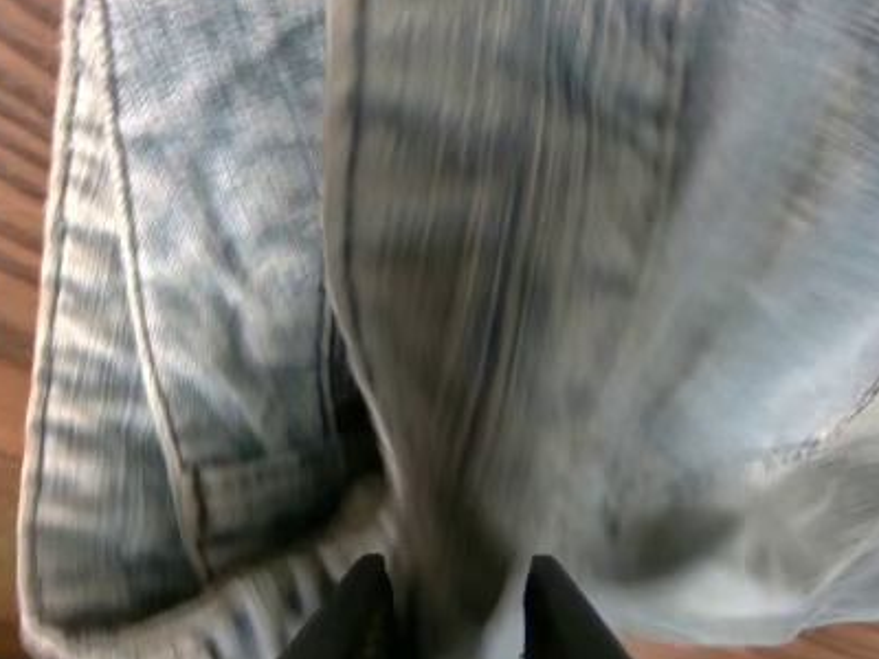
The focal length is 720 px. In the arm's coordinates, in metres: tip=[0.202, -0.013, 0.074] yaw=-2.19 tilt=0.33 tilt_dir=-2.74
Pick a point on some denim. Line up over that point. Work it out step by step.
Denim: pixel (680, 211)
Spot straight below the gripper: (360, 282)
Gap right in the image ≈ 0.083 m
Gap up in the image ≈ 0.004 m
Image right, in the arm's axes = (cos(yaw), sin(yaw)) = (cos(-2.19), sin(-2.19)) = (-0.580, -0.814)
Image up, in the arm's axes = (-sin(yaw), cos(yaw)) = (0.814, -0.580)
Move = gap right × image right + gap up × image up = 0.083 × (-0.580, -0.814) + 0.004 × (0.814, -0.580) = (-0.045, -0.070) m
Goal = tip + move = (0.202, -0.013) + (-0.045, -0.070) = (0.157, -0.083) m
Length of the move = √((-0.045)² + (-0.070)²) = 0.083 m
Already lined up (within 0.02 m)? 0.083 ≥ 0.02, so no
